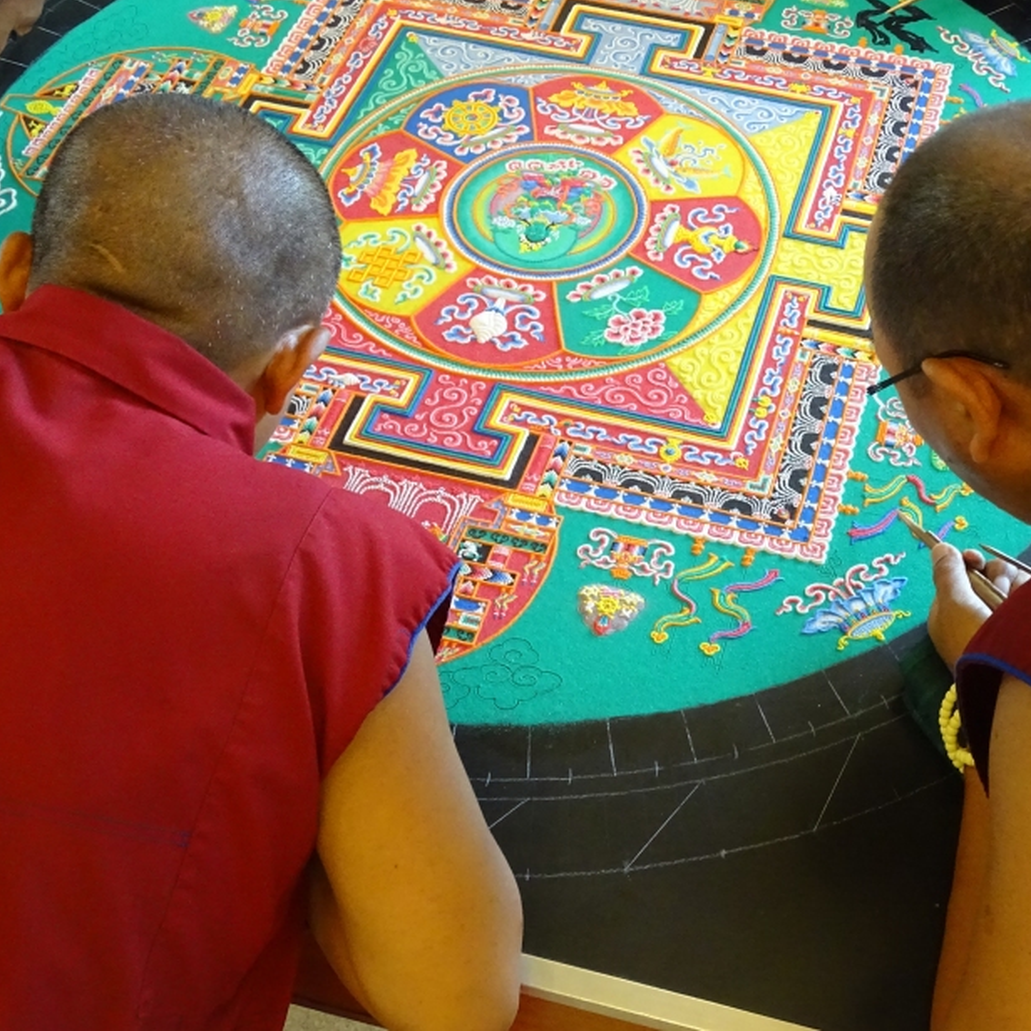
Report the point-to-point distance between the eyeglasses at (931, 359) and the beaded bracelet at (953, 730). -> ~0.3 meters
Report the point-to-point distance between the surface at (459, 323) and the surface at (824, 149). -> ~0.4 meters
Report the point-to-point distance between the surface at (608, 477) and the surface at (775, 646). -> ~0.2 meters
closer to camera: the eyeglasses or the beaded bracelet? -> The eyeglasses
